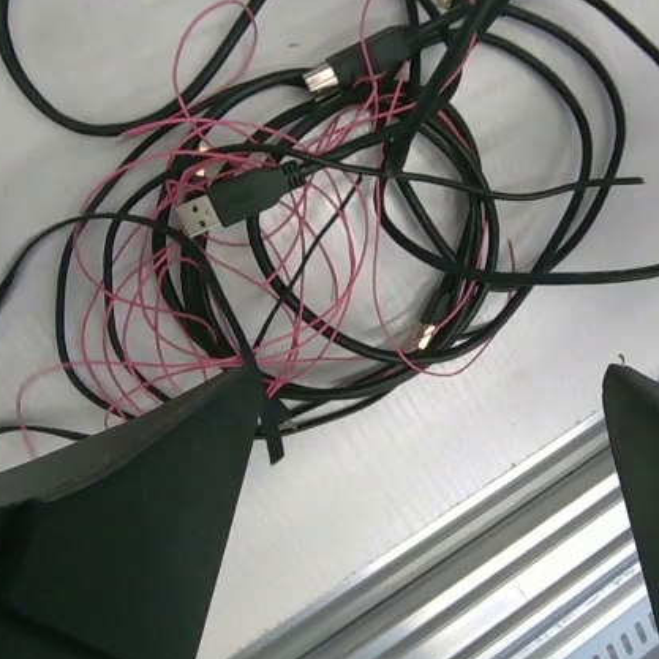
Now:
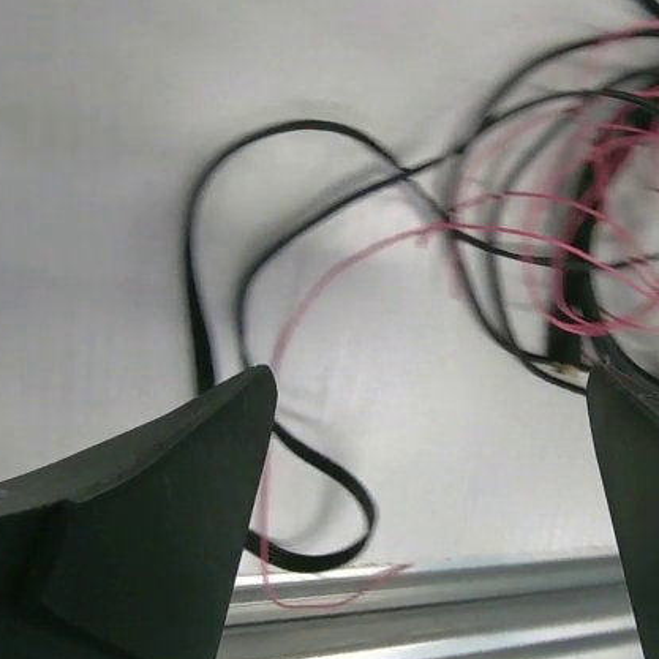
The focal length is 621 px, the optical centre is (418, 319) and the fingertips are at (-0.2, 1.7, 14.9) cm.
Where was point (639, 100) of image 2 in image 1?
[154, 220]
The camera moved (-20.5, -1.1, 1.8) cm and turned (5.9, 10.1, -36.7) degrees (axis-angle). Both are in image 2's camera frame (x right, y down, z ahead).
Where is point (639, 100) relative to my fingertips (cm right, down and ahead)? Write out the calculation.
In image 1: (154, 220)
Lens distortion: small
With the camera's turn undone = (154, 220) rotated by (-5.9, -10.1, 36.7) degrees = (132, 95)
Shift in x = 132 − 639 = -507 px
Pixels from centre = 132 − 418 = -286 px
Depth = (focal length × move right − pixels from centre × move ahead) / shift = (621 × (-20.5) − (-286) × 1.8) / (-507) = (-12730.5 − (-514.8)) / (-507) = -12215.7 / (-507) = 24.1 cm
Right of the camera ≈ 8.8 cm
Down from the camera ≈ -8.7 cm
From the fingertips = (right, down, depth) − fingertips = (8.8, -8.7, 24.1) − (-0.2, 1.7, 14.9) = (9.0, -10.4, 9.2) cm
Between the fingers? no
